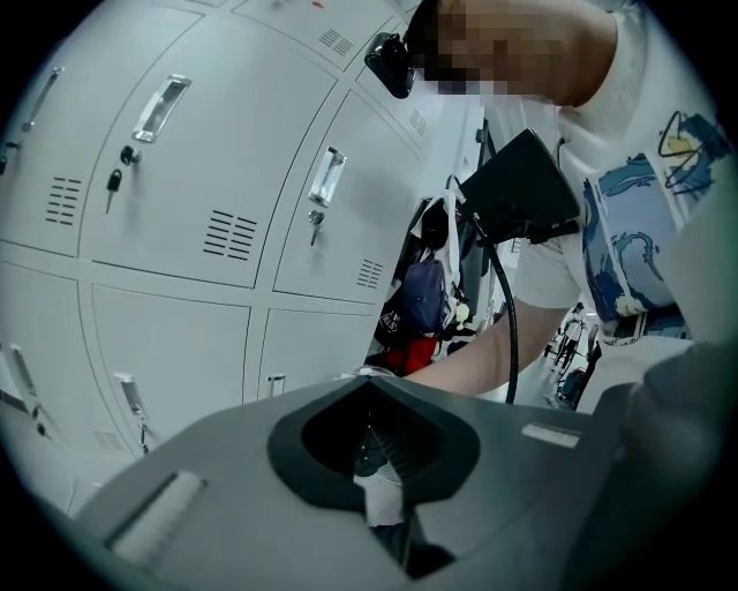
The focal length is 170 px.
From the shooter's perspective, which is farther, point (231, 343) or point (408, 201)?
point (408, 201)

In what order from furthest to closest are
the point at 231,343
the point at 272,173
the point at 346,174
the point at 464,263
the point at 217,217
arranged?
the point at 464,263
the point at 346,174
the point at 231,343
the point at 272,173
the point at 217,217

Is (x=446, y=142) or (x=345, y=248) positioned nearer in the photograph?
(x=345, y=248)

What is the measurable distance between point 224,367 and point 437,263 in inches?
34.85

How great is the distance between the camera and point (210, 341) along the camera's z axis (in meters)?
0.206

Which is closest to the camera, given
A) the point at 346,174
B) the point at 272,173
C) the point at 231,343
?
the point at 272,173

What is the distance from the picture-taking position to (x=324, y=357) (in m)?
0.375

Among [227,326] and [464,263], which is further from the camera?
[464,263]

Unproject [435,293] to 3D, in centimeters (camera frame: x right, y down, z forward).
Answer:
(30.5, -0.8, 76.9)

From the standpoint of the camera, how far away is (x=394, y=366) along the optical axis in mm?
1065

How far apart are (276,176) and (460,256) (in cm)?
106.8

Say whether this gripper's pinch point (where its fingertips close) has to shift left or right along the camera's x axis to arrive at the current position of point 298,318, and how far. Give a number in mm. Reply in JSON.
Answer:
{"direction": "left", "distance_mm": 137}

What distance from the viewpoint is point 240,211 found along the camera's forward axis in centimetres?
19.2

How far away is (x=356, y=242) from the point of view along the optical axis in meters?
0.343

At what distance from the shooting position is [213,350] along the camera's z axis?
0.696 ft

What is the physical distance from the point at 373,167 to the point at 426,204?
872mm

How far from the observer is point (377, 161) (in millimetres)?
308

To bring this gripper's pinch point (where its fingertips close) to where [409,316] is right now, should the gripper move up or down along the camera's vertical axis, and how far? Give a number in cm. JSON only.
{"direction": "down", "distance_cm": 4.8}

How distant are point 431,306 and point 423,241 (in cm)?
41.8

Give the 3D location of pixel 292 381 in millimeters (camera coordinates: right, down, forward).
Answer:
(-162, 183, 332)

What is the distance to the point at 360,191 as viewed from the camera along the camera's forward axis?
308 mm

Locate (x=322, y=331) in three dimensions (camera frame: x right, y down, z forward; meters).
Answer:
(-0.096, 0.075, 0.351)

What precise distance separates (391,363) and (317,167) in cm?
109.0

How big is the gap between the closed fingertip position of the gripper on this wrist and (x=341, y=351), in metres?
0.317

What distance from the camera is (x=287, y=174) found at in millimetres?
216

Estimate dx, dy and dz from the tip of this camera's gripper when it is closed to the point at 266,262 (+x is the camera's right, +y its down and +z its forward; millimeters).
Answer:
(-162, -103, 130)

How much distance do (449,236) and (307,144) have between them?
2.660 feet
